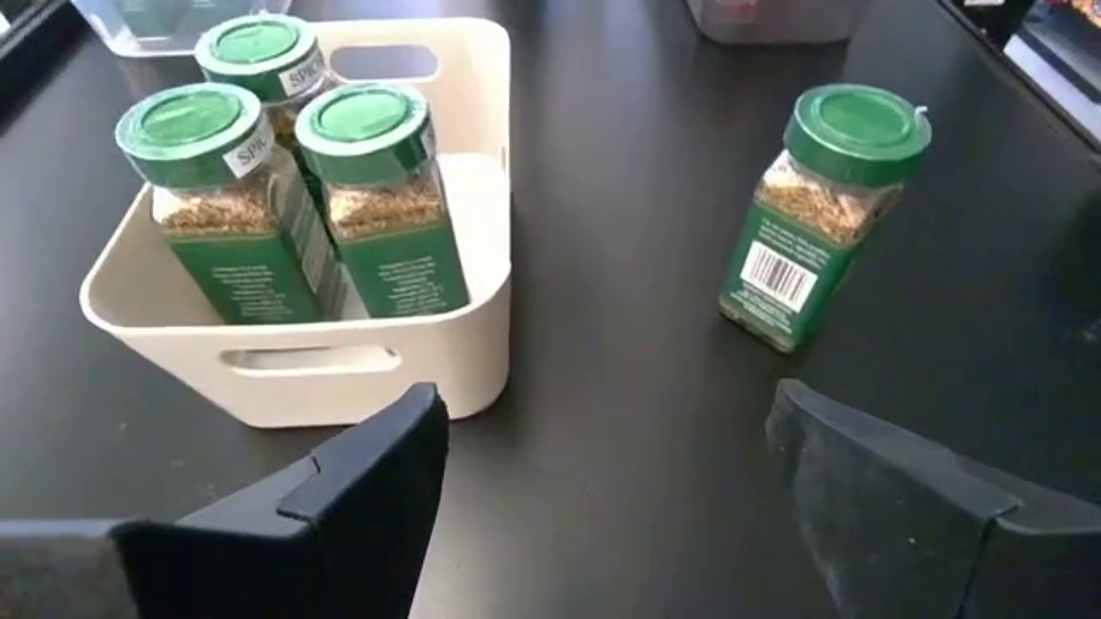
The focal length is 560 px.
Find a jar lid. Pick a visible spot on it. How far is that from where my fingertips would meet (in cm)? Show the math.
Where the fingertips would meet: pixel (607, 414), depth ≈ 11.0 cm
Jar lid: pixel (857, 134), depth ≈ 18.2 cm
Forward = object depth - fingertip depth = 18.2 - 11.0 = 7.2 cm
Right of the fingertips ≈ 8.9 cm
Down from the fingertips ≈ -7.9 cm
Total distance = √(forward² + right² + down²) = √(7.2² + 8.9² + (-7.9)²) = 13.9 cm
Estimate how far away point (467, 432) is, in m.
0.239
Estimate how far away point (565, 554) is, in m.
0.208
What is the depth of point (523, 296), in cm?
28.4
